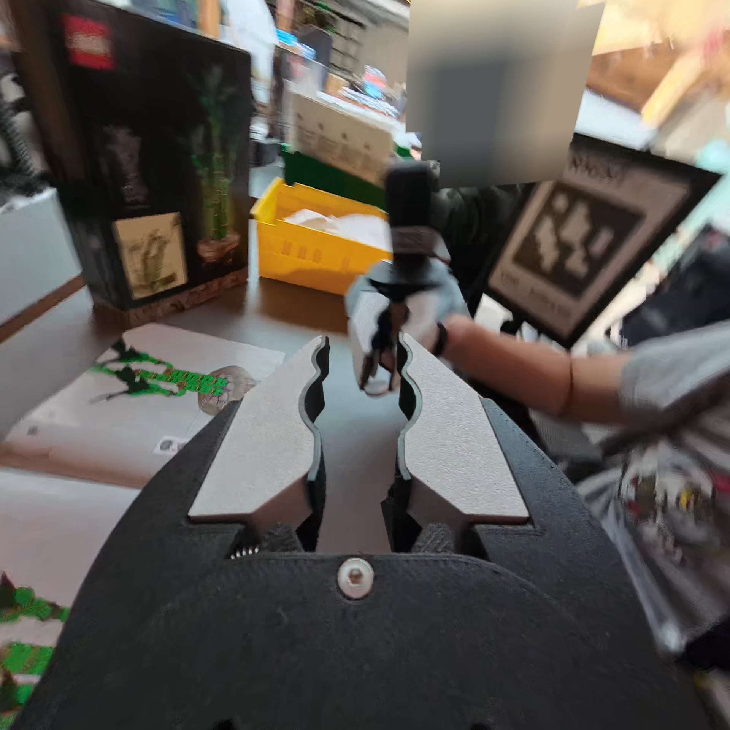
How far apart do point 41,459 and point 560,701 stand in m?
0.328

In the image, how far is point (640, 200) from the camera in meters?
0.442

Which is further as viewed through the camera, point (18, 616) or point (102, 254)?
point (102, 254)

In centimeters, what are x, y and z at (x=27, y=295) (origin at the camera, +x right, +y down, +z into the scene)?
(-37.7, -7.7, 34.2)

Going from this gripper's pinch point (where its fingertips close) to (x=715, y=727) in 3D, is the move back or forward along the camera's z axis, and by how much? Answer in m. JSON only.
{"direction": "forward", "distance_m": 0.085}

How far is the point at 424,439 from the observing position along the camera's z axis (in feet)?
0.263

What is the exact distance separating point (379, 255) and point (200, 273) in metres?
0.254

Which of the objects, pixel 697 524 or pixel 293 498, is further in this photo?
pixel 697 524

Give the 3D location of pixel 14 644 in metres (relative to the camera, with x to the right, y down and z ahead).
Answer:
(-0.193, 0.154, 0.169)

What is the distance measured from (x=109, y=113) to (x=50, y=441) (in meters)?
0.260

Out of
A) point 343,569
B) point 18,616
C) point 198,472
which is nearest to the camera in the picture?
point 343,569

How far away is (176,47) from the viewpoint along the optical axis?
258 millimetres

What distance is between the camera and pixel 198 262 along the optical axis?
0.384 meters

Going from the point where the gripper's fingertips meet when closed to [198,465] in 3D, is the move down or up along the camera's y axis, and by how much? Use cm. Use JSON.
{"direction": "down", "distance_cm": 3.9}

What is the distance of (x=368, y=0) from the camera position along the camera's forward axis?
4.674m

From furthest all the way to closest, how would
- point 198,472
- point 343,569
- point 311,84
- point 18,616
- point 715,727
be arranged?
point 311,84
point 715,727
point 18,616
point 198,472
point 343,569

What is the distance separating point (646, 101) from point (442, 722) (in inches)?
279.68

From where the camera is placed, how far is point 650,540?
0.298 m

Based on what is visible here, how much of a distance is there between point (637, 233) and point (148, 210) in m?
0.640

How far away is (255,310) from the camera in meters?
0.440

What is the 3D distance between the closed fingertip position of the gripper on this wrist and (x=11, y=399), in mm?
321

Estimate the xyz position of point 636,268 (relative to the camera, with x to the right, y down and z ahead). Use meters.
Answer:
(0.415, -0.148, 0.468)

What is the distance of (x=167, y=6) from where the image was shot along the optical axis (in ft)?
13.168

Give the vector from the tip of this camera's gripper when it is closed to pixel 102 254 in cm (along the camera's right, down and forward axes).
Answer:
(-25.2, -9.1, 14.2)

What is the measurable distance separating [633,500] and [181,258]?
568 millimetres

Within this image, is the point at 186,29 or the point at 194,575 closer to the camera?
the point at 194,575

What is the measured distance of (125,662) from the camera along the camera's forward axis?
42 millimetres
